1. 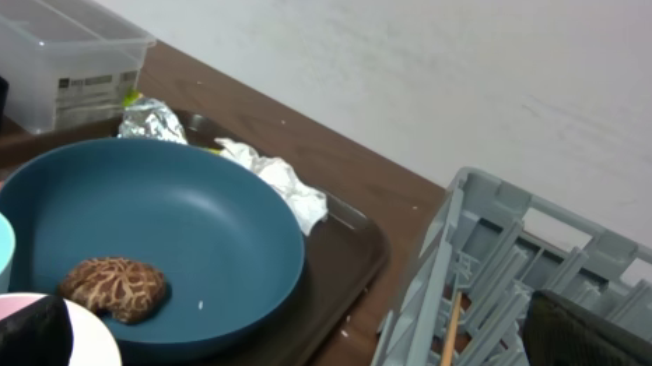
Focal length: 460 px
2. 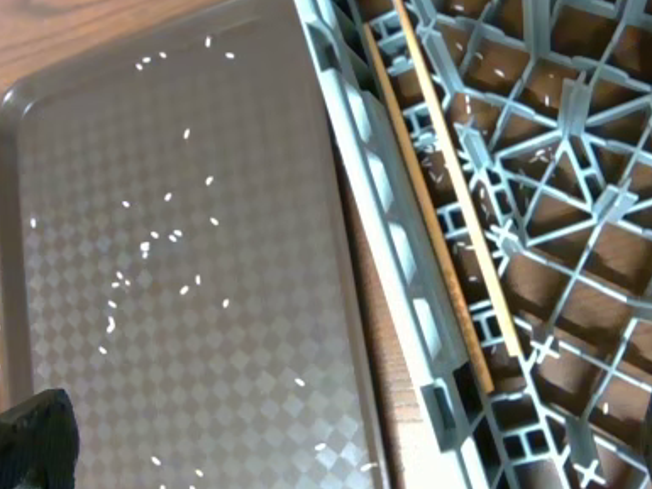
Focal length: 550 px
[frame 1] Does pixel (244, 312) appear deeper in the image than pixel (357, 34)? No
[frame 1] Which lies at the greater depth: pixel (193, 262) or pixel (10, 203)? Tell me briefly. Probably pixel (193, 262).
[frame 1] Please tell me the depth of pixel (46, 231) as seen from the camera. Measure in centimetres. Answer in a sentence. Pixel (46, 231) sits about 30.7 centimeters away.
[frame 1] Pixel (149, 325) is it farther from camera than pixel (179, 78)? No
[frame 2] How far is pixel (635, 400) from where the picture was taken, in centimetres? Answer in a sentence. Pixel (635, 400) sits about 8.4 centimeters away.
